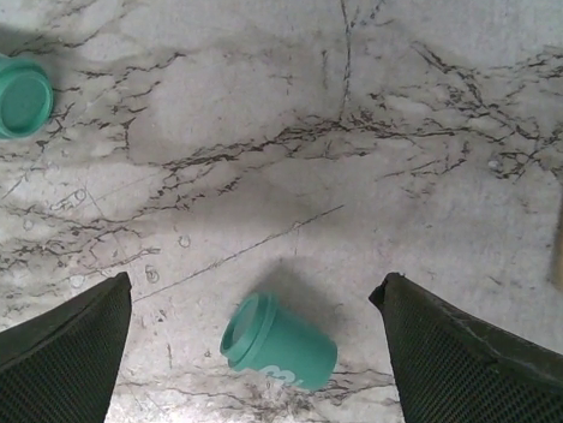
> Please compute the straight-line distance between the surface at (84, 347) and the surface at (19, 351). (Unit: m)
0.025 m
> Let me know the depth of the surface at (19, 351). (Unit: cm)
8.3 cm
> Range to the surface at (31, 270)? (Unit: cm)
21.8 cm
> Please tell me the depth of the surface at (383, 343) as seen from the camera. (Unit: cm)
22.0 cm
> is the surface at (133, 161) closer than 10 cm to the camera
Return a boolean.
false
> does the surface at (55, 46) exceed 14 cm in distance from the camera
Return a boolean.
true
